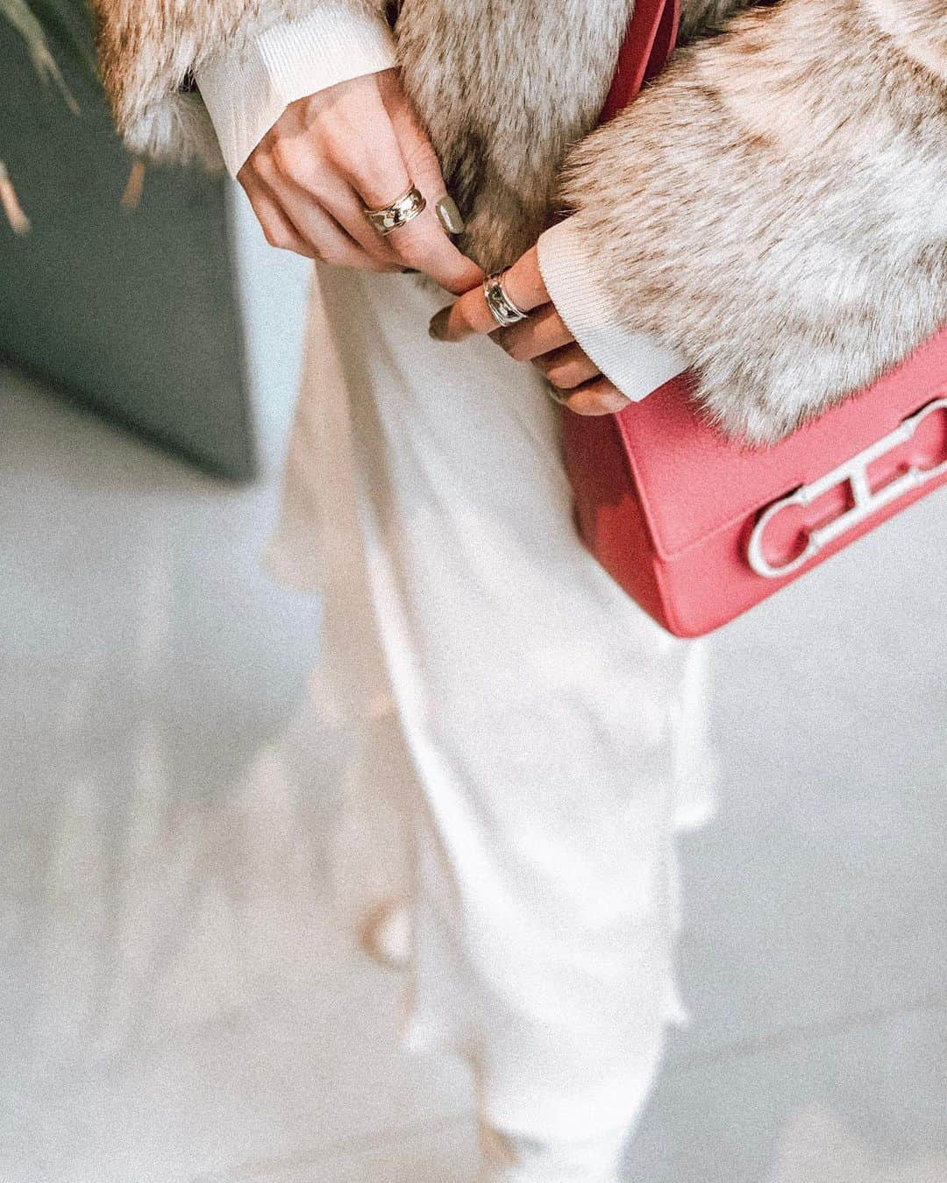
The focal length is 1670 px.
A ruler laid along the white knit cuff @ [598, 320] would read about 9 centimetres.
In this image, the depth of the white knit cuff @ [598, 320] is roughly 81 centimetres.
